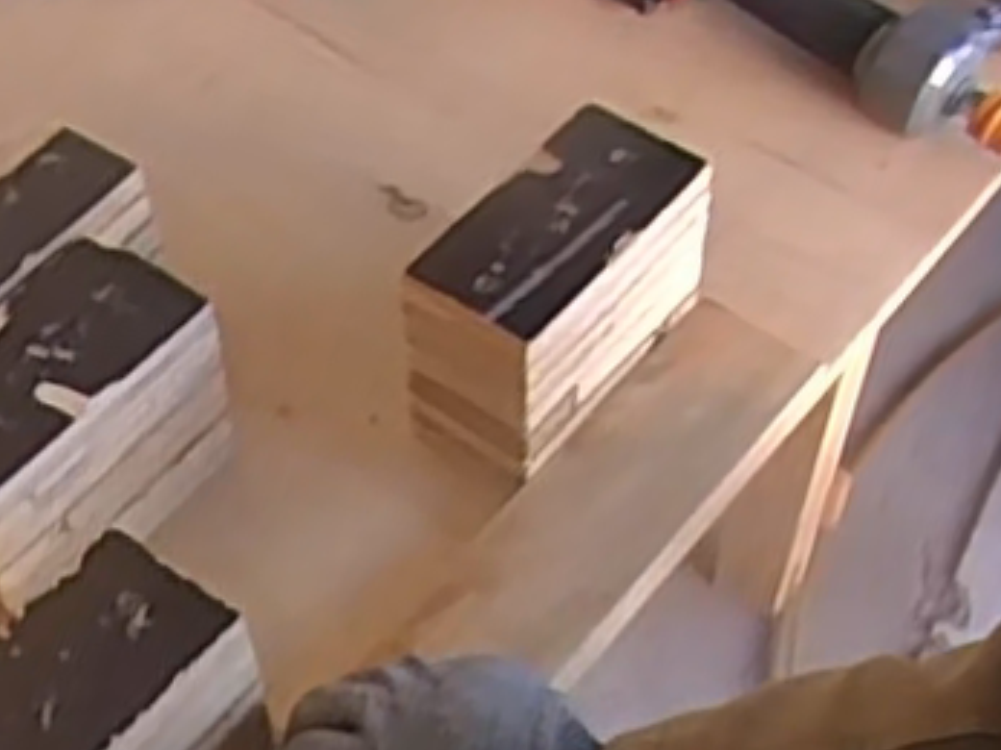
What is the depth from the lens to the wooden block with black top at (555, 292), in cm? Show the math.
Opposite edges: (690, 150), (423, 434)
Physical size across the view ≈ 15.3 cm
Size in the image = √((690 − 423)² + (434 − 150)²) = 390 px
Focal length ≈ 1710 px
Depth = focal length × physical size ÷ size in the image = 1710 × 15.3 ÷ 390 = 67.1 cm
